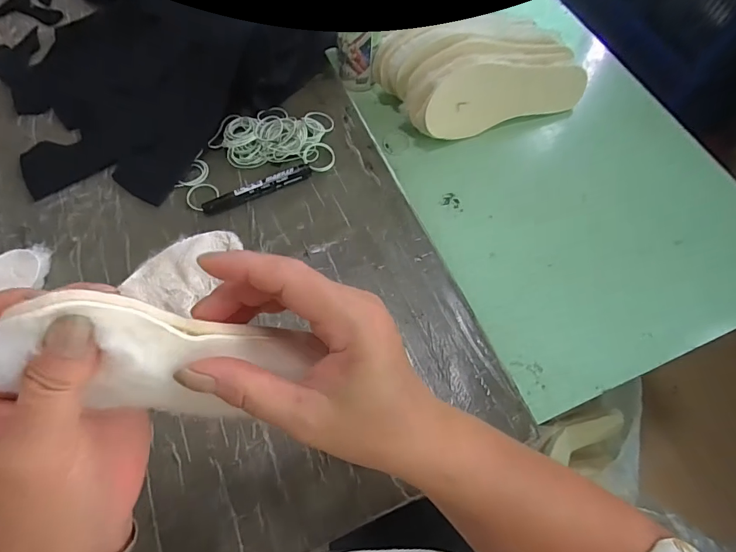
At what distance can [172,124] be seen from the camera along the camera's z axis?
0.569m

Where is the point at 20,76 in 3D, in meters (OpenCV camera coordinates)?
(-0.516, -0.297, 0.621)

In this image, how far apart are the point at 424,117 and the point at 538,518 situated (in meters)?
0.498

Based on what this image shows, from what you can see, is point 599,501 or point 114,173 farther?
point 114,173

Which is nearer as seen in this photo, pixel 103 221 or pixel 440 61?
pixel 103 221

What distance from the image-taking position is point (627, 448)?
95.5 centimetres

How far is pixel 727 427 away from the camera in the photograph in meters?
1.118

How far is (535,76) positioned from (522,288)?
34.3 cm

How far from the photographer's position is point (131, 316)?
6.73 inches

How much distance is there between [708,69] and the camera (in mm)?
1175

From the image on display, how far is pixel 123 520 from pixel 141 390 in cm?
7.6

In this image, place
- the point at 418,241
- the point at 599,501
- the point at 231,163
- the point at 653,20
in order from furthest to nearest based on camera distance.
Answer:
1. the point at 653,20
2. the point at 231,163
3. the point at 418,241
4. the point at 599,501

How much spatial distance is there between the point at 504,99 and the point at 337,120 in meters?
0.262

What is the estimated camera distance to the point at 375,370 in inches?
7.27

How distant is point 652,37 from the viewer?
4.019 feet

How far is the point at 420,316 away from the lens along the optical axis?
466 millimetres

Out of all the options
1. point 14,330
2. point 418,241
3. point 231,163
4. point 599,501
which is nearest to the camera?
point 14,330

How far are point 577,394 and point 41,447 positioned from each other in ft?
1.617

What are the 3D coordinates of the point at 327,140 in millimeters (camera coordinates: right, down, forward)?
(-55, -185, 569)

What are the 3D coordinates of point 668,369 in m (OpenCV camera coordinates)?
(0.837, 0.260, 1.163)

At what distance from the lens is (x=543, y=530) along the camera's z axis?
243mm

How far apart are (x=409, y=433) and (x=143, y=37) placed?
27.81 inches

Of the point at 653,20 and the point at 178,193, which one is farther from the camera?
the point at 653,20
